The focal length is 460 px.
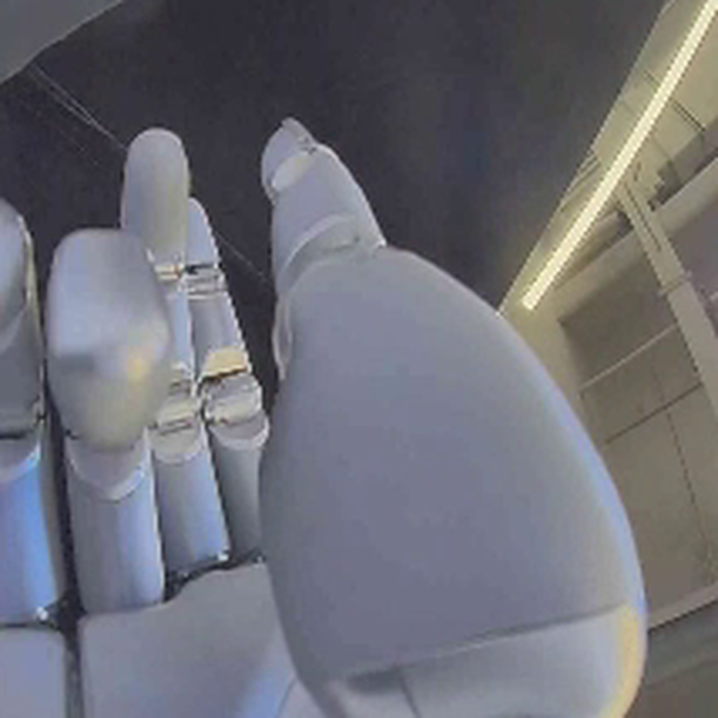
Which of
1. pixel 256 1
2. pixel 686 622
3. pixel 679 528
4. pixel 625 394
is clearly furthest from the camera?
pixel 625 394

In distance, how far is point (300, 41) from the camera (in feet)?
2.65

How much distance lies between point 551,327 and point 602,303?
1.145ft

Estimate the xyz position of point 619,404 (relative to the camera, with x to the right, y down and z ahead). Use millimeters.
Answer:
(1515, 241, 2440)

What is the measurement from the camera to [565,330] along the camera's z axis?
9.190 feet

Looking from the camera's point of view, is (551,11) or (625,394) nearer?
(551,11)

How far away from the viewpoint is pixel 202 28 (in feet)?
2.47

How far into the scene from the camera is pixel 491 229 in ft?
3.68

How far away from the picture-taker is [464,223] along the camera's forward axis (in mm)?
1098

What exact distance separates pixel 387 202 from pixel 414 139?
0.441 ft

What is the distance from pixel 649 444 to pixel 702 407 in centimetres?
33.4

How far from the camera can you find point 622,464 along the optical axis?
230.2 cm

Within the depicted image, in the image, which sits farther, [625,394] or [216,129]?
[625,394]

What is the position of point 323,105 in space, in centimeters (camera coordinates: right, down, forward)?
(-6.9, -42.4, 88.7)

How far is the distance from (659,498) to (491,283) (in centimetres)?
164.7

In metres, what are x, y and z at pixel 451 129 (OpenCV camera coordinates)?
(0.216, -0.412, 0.968)

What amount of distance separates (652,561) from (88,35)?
267.6 cm

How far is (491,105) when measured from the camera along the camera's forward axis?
3.140 ft

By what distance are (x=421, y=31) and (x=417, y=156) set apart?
0.23m

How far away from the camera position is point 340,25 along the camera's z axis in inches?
31.71

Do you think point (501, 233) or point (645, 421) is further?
point (645, 421)

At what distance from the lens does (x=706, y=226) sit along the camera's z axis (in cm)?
216.6

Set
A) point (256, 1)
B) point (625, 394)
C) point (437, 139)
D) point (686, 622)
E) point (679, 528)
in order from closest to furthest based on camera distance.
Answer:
1. point (256, 1)
2. point (437, 139)
3. point (686, 622)
4. point (679, 528)
5. point (625, 394)
